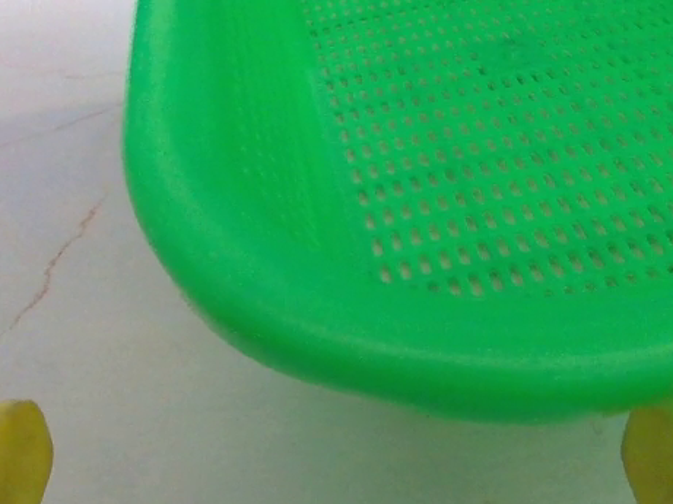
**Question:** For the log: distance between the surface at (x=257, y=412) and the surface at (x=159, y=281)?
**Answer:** Roughly 62 millimeters.

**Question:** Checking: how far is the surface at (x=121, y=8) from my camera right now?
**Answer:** Roughly 332 millimeters.

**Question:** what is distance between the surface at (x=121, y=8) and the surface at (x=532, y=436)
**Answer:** Roughly 319 millimeters.

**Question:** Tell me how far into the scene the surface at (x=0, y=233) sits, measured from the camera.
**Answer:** Roughly 224 millimeters.

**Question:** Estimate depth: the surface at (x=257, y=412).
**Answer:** Roughly 168 millimeters.

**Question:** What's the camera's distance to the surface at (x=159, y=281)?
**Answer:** Roughly 201 millimeters.

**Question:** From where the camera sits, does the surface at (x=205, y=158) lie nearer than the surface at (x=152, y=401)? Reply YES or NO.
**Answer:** YES.

